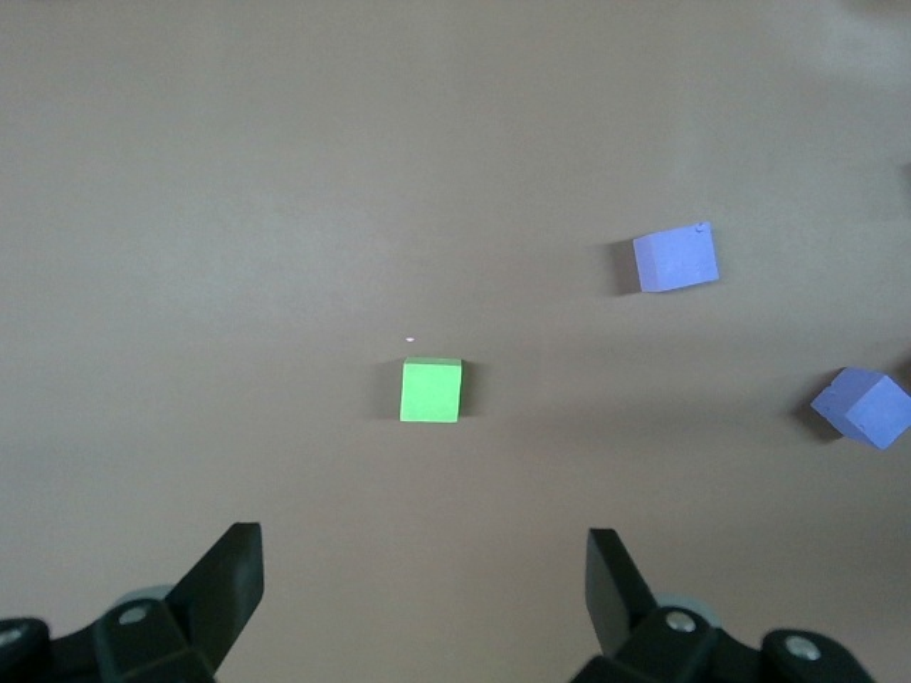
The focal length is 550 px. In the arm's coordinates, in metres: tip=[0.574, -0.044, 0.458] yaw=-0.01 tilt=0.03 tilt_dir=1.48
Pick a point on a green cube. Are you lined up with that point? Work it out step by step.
Green cube: at (432, 380)
Spot straight below the gripper: (449, 385)
Gap right in the picture ≈ -0.018 m
Gap up in the picture ≈ 0.005 m
Picture right, in the arm's axes = (cos(yaw), sin(yaw)) = (cos(-0.01), sin(-0.01)) = (1.000, -0.010)
Picture up, in the arm's axes = (-sin(yaw), cos(yaw)) = (0.010, 1.000)
Move = gap right × picture right + gap up × picture up = -0.018 × (1.000, -0.010) + 0.005 × (0.010, 1.000) = (-0.018, 0.005) m
Target = tip + move = (0.574, -0.044) + (-0.018, 0.005) = (0.556, -0.039) m
Length of the move = √((-0.018)² + 0.005²) = 0.019 m
Lined up (within 0.02 m)? 0.019 < 0.02, so yes
